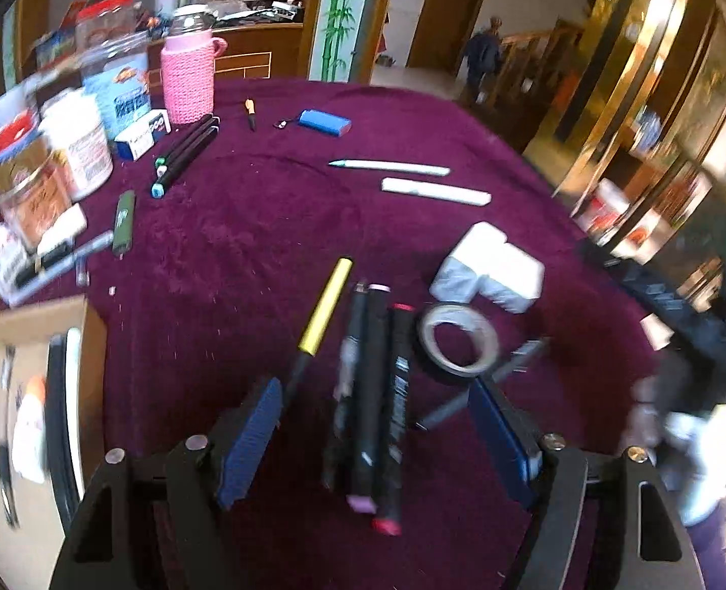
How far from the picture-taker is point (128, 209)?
22.7 centimetres

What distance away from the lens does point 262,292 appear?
0.21m

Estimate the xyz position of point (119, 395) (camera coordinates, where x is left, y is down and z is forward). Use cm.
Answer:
(15.7, 6.4, 14.7)

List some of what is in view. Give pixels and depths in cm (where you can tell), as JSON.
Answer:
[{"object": "yellow-capped pen", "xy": [322, 319], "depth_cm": 20.6}, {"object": "grey pen", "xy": [450, 409], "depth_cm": 18.1}, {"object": "white charger block", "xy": [492, 276]}, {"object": "blue battery pack", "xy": [325, 122], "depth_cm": 37.5}]

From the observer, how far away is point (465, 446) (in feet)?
0.57

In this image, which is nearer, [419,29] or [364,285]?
[364,285]

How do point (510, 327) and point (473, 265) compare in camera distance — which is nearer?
point (473, 265)

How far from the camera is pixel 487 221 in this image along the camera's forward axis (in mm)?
323

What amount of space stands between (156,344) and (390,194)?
258 mm

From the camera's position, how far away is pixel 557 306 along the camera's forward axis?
263 millimetres

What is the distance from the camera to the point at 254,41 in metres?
0.75

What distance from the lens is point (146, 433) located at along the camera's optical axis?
0.14 m

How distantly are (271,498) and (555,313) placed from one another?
27.9 cm

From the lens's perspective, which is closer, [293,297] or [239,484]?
[239,484]

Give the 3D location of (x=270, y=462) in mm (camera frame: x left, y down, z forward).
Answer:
(52, 93, 150)

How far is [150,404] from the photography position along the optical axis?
15.1cm

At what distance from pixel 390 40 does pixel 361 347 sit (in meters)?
4.79

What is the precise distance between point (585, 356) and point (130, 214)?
0.45m
